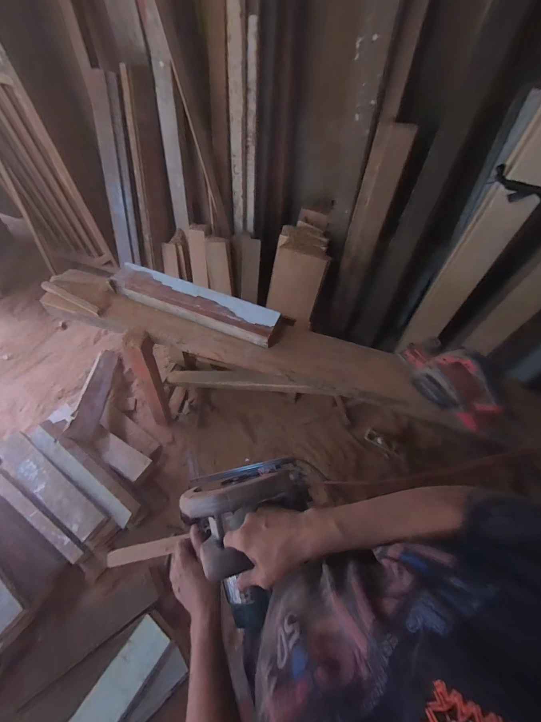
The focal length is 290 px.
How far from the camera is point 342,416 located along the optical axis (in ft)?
4.624

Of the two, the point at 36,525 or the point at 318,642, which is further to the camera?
the point at 36,525

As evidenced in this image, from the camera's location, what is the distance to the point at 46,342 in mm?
1609

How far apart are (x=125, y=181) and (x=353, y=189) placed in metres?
0.904

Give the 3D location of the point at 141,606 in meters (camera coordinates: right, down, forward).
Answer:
(-0.448, 0.849, 1.008)

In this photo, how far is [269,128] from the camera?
106.5 centimetres

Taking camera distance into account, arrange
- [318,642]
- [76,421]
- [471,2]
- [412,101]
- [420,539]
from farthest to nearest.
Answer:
[76,421]
[412,101]
[471,2]
[420,539]
[318,642]

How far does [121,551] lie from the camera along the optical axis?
2.059 feet

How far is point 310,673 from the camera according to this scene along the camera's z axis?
0.247 m

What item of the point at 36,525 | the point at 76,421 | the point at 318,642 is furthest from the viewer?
the point at 76,421

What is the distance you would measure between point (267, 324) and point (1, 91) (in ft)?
4.687

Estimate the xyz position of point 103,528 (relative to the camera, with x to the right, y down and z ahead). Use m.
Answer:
(-0.626, 0.629, 1.093)

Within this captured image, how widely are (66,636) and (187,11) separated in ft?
6.448

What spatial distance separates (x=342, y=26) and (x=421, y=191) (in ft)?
1.667

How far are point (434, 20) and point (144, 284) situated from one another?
1.057 meters

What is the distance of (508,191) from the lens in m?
0.818

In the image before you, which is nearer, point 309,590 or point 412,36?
point 309,590

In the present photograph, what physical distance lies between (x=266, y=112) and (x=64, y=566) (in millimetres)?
1804

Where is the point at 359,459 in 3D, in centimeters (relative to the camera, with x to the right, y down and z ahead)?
(42.0, 46.3, 136.9)

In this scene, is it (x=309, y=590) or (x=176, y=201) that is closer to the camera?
(x=309, y=590)

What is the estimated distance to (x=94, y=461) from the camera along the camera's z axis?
1.176 meters

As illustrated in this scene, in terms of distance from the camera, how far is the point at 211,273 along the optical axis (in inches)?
51.74

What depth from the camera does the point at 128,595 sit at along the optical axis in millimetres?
1011
